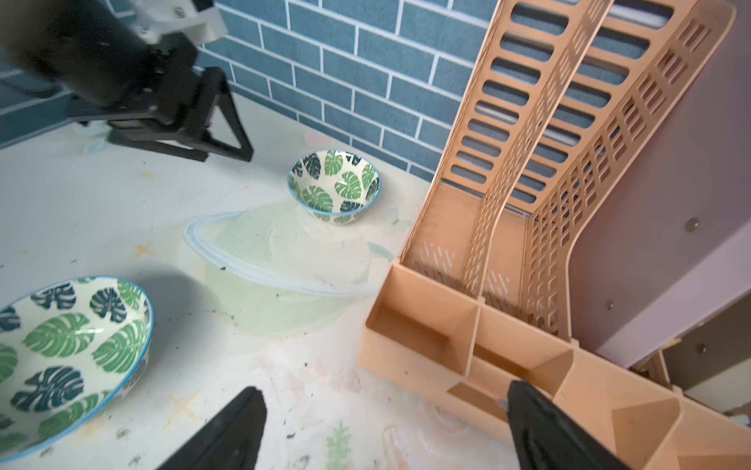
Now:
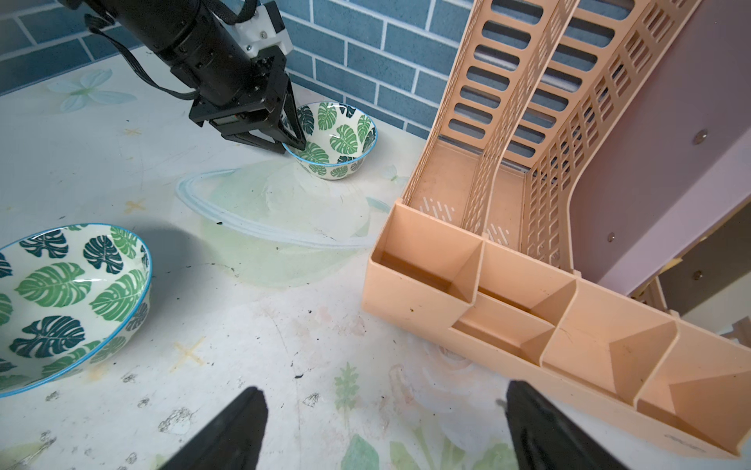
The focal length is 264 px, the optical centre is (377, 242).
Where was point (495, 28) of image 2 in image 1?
[495, 86]
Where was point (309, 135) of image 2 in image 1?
[315, 180]
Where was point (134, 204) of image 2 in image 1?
[143, 247]
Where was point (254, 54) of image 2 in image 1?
moved
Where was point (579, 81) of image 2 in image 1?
[577, 137]
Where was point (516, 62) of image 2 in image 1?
[516, 117]
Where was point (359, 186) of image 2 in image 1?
[361, 230]
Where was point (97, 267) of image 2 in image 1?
[102, 316]
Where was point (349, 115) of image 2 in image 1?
[354, 163]
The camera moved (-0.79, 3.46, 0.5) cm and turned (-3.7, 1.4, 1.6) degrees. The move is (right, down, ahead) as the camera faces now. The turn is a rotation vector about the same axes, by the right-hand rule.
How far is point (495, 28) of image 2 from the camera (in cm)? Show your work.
Same point in image 1: (495, 86)
Lens distortion: small, but non-square pixels can throw off triangulation
Depth ≈ 33.8 cm
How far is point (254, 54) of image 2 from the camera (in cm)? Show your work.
Same point in image 1: it moved, so can't triangulate
Depth ≈ 25.6 cm
